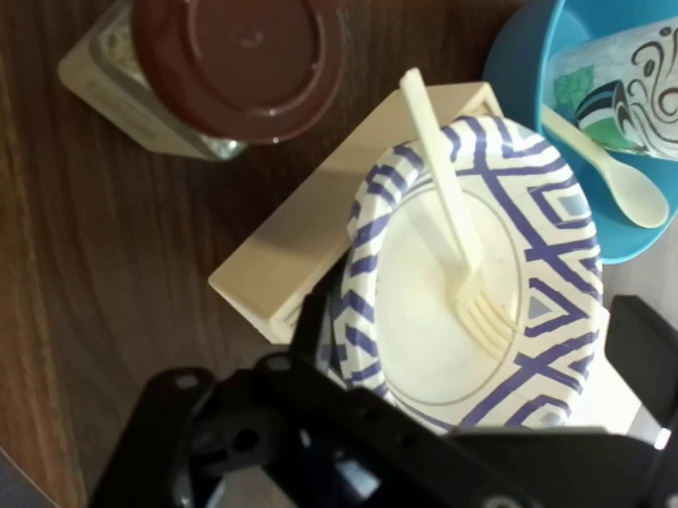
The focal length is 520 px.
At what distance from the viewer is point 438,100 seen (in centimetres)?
21.7

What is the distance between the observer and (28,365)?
0.19 metres

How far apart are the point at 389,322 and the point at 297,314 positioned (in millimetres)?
38

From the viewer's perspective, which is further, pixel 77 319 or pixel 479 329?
pixel 479 329

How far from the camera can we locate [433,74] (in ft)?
0.88

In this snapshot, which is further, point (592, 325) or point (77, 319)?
point (592, 325)

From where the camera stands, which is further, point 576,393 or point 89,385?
point 576,393

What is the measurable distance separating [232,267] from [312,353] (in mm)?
99

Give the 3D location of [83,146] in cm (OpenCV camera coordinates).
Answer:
(-9.0, -3.8, 19.0)

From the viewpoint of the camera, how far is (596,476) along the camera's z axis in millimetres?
82

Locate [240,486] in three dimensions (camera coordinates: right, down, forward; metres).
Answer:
(-0.048, 0.114, 0.257)

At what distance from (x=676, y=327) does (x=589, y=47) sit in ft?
1.15

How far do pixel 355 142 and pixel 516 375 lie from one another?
13.2 cm

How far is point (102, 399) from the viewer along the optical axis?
8.27 inches

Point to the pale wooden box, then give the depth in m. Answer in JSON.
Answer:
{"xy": [310, 226], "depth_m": 0.204}

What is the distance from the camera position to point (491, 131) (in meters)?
0.20

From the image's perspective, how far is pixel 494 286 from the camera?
0.24m

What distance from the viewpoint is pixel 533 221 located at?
0.24m
